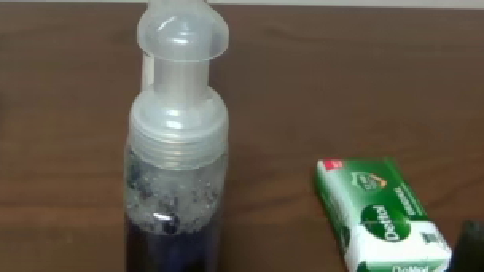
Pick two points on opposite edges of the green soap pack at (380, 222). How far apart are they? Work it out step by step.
Actual span: about 5.5 cm
Opposite edges: (337, 239), (422, 207)
Apparent span = sqrt((422 - 337)^2 + (239 - 207)^2) = 91 px
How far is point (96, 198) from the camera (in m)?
0.338
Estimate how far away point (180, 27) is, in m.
0.169
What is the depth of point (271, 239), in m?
0.316
